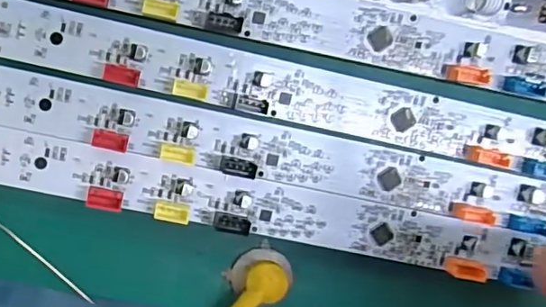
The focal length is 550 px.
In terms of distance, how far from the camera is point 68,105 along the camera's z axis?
18.9 centimetres

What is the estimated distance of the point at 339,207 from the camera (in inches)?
8.74

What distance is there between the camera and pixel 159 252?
0.725ft

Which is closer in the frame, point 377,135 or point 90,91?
point 90,91

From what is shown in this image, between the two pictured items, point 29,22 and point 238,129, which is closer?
point 29,22

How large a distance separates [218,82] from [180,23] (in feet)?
0.083

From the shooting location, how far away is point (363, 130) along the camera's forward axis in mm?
221

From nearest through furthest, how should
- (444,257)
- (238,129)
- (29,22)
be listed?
(29,22) < (238,129) < (444,257)

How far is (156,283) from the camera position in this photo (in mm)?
222

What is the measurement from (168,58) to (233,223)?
66 mm

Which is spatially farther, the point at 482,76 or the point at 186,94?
the point at 482,76

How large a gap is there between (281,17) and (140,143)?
7.0 cm

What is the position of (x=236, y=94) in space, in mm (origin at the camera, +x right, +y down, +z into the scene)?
(-15, -22, 206)

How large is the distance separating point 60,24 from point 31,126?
0.038 meters

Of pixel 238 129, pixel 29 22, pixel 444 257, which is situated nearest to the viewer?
pixel 29 22

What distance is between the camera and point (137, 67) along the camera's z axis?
7.66 inches

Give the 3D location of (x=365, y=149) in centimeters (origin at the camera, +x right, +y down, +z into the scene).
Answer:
(3.3, -0.1, 22.2)

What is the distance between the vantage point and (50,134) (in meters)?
0.189

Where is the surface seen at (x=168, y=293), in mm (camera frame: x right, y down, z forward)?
(-43, 58, 222)

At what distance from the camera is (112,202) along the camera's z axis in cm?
19.3

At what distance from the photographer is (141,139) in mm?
198

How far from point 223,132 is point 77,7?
70 mm

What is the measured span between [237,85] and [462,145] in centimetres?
9.1
